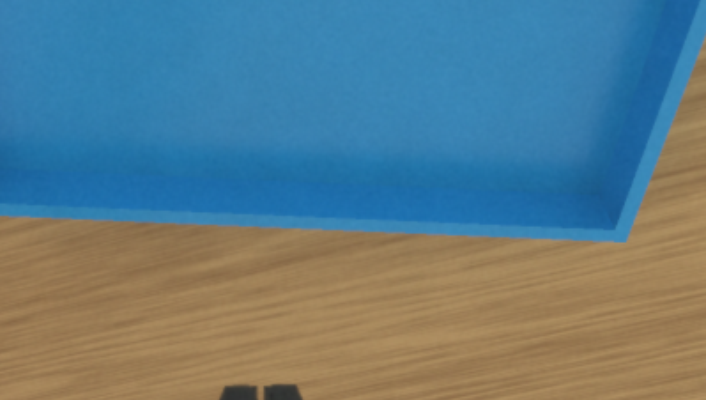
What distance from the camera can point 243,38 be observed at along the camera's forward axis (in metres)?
0.22

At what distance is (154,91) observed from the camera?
0.23 m

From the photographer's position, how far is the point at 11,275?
0.27 meters

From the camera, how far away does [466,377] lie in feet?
1.03

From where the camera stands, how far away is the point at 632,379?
0.32 meters

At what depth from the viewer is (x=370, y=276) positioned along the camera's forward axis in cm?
28.1
